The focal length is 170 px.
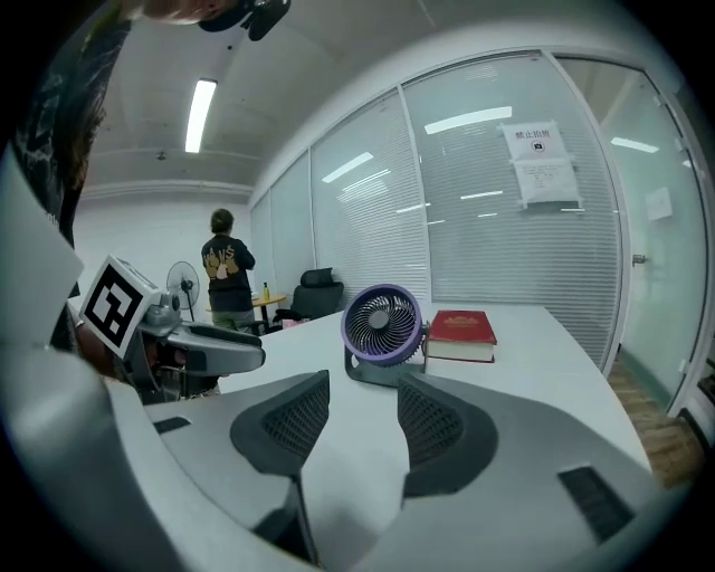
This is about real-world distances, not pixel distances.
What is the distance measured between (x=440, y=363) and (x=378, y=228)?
1.017 m

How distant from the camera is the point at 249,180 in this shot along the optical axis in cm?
282.1

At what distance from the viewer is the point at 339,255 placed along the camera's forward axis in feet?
4.771

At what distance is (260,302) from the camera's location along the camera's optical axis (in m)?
1.732

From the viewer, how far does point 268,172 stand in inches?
88.48

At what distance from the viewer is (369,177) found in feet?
3.747

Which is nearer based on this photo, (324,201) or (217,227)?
(217,227)

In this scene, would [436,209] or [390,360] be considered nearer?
[390,360]

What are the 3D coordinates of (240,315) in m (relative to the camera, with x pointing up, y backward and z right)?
(-0.203, -1.228, -0.994)

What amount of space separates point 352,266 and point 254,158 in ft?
9.795

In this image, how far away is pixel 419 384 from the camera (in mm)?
89

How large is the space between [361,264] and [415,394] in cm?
124.8

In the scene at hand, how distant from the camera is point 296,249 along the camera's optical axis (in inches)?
74.78

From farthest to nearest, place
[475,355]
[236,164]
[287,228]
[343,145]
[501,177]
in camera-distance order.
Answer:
[236,164] → [287,228] → [343,145] → [501,177] → [475,355]

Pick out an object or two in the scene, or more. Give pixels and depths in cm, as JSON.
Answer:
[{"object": "person", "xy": [228, 273], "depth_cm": 114.1}, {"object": "fan", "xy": [382, 322], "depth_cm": 29.9}]

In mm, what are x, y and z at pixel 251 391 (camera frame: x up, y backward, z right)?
(-46, -64, -50)

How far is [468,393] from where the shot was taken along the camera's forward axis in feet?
0.213

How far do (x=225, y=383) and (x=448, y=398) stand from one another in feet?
1.578
